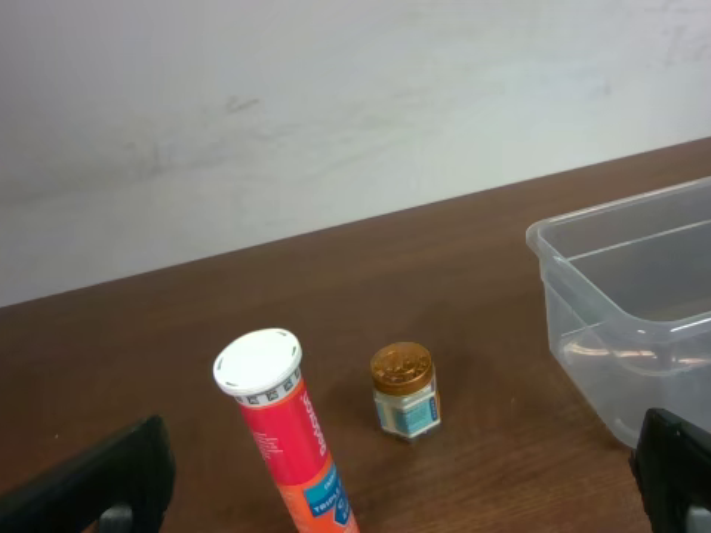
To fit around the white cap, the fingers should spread 3.1 cm.
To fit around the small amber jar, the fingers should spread 3.9 cm.
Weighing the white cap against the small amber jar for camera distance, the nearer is the white cap.
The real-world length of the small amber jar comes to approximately 6.1 cm.
